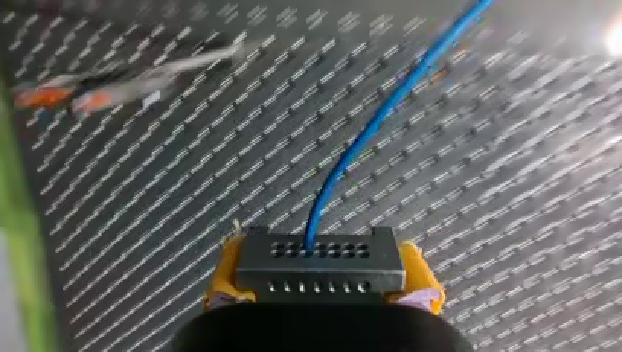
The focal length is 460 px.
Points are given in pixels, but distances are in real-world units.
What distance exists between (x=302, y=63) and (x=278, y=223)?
12.3 centimetres

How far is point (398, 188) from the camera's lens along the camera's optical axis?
1.050 ft

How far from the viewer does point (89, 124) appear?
36.0 centimetres

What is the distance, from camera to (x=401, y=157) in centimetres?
31.1

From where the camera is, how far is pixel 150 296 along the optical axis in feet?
1.360

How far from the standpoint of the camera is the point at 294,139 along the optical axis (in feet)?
1.064

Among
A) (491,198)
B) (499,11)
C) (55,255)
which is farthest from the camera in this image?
(55,255)

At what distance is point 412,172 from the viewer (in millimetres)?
313

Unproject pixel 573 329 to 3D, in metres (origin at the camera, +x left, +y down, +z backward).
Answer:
(-0.190, 0.111, -0.328)

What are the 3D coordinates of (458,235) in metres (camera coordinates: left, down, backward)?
(-0.104, 0.042, -0.322)

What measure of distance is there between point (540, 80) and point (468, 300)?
16.5cm

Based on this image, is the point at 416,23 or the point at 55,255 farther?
the point at 55,255

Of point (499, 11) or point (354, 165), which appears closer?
point (499, 11)

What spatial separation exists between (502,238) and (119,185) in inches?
11.63

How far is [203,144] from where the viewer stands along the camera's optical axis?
1.124ft

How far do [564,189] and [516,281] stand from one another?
0.075 m

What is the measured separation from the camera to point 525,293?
32.6 centimetres
